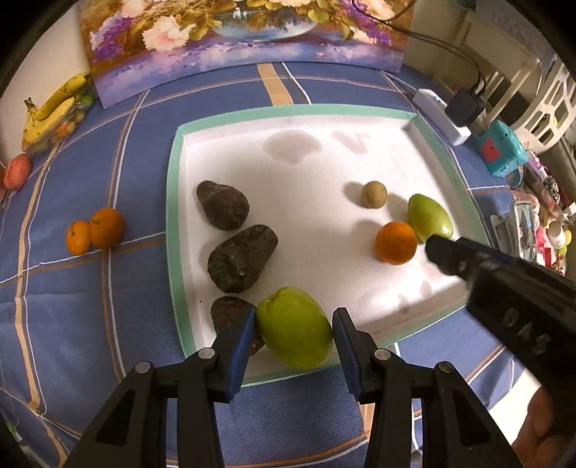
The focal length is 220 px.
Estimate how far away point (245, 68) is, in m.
0.259
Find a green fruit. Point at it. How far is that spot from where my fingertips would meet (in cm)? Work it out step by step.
Where the fingertips would meet: pixel (290, 310), depth ~ 13.1 cm
Green fruit: pixel (295, 329), depth ~ 10.3 cm
Forward = object depth - fingertip depth = 10.3 - 13.1 = -2.8 cm
Right of the fingertips ~ 0.2 cm
Down from the fingertips ~ 0.2 cm
Straight-line distance = sqrt(forward**2 + right**2 + down**2) = sqrt((-2.8)**2 + 0.2**2 + 0.2**2) = 2.8 cm
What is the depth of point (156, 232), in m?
0.170
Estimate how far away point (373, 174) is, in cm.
20.5
